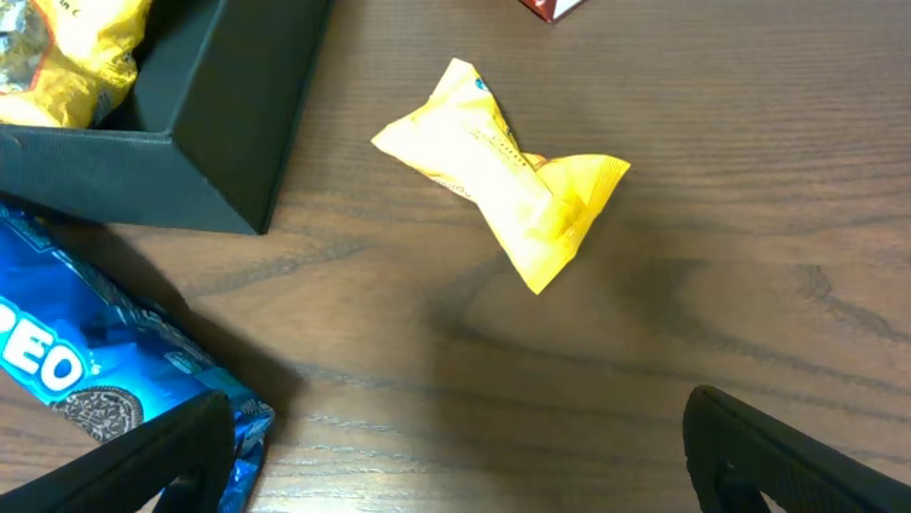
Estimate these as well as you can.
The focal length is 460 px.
### If the blue Oreo packet seen at 90,348 slid straight toward the gripper, which way would it move across this image, right or left?
[A] right
[B] left
[A] right

### Reading this image like a line of English text, which would you reach first, the yellow wrapper seen at 538,197 or the blue Oreo packet seen at 90,348?
[A] the yellow wrapper
[B] the blue Oreo packet
[B] the blue Oreo packet

